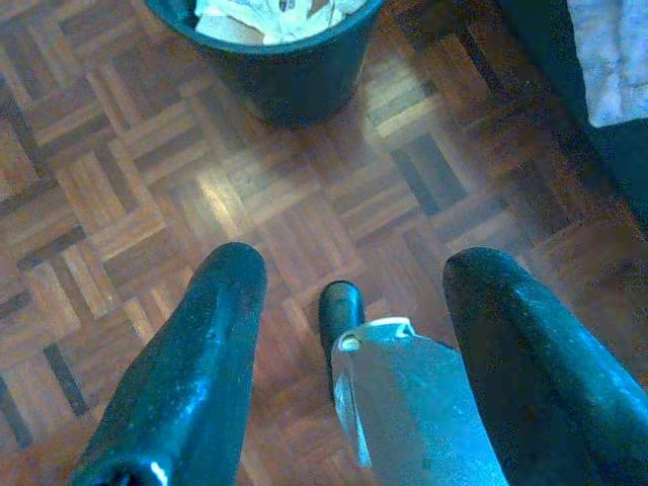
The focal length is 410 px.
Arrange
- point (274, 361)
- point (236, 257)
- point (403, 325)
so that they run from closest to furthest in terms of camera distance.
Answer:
point (236, 257) < point (403, 325) < point (274, 361)

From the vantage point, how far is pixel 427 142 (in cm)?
66.8

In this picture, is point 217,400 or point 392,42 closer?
point 217,400

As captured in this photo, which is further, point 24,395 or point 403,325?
point 24,395

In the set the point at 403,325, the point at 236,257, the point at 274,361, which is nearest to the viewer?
the point at 236,257

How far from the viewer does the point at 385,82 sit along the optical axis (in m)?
0.68

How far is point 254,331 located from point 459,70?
2.330 ft

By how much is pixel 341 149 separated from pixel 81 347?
52.0cm

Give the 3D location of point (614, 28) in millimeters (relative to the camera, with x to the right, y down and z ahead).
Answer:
(295, -216, 407)

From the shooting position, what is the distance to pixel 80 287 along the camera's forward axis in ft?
2.12

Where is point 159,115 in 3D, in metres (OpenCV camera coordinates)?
(-0.271, -0.210, 0.675)

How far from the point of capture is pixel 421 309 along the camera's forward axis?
0.64 meters

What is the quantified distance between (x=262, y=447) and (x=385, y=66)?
643mm

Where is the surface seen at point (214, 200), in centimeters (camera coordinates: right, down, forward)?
(-17.6, -6.7, 66.2)

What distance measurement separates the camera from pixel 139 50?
686 mm

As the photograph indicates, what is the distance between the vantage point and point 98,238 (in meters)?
0.65

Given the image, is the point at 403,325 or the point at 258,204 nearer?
the point at 403,325

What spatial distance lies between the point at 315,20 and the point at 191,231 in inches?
14.22

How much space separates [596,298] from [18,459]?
0.94 m

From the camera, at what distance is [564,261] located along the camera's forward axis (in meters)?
0.65

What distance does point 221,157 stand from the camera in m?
0.67

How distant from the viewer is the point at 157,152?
671mm

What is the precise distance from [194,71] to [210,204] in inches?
9.01
